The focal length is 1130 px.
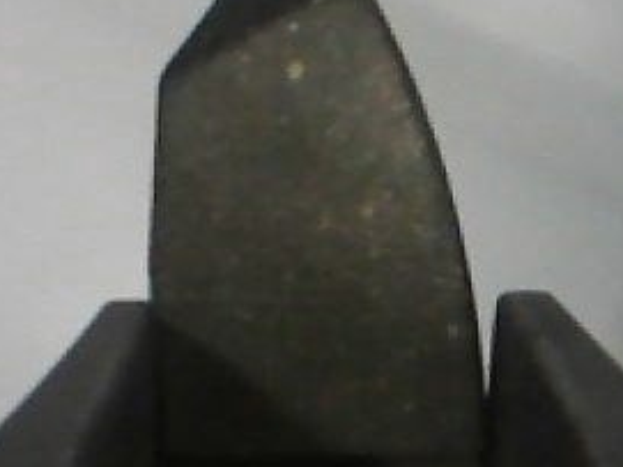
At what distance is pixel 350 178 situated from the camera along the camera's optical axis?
0.383ft

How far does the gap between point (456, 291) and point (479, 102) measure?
1.41 meters

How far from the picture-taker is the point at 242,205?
11.6cm

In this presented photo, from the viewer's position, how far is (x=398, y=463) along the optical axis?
11.2 cm

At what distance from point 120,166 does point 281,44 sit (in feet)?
4.27

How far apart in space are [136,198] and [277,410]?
1293 mm

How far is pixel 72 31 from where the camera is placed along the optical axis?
1.54 m

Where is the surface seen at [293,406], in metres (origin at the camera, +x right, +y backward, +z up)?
(-0.002, -0.111, -0.016)

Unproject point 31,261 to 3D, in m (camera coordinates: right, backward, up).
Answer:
(-0.323, -1.327, -0.030)

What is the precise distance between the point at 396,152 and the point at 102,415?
0.137 feet

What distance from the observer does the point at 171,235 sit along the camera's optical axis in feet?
0.38

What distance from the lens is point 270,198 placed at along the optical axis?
116 millimetres

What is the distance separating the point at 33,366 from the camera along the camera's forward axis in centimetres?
125.4

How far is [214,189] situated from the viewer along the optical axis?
0.384ft

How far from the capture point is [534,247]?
137.5 centimetres

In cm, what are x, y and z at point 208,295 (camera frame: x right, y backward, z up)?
(-1.0, -11.3, -0.6)

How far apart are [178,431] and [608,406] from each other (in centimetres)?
4.7

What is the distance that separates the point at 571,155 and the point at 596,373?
139.5cm
